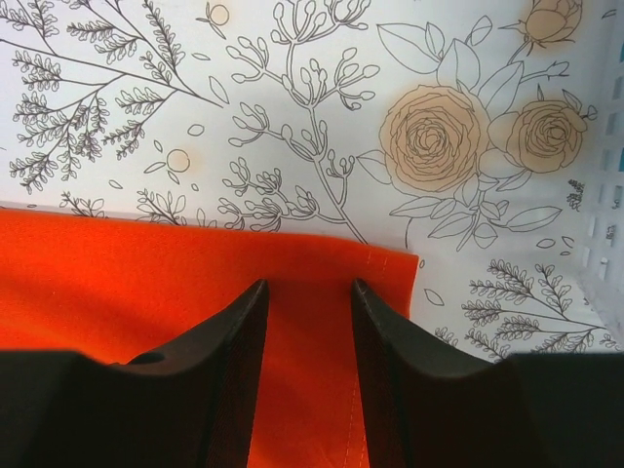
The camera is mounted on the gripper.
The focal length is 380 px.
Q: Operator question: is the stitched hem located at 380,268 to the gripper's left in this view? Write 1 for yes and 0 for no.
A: 0
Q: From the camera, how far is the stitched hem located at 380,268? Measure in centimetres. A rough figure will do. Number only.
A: 15
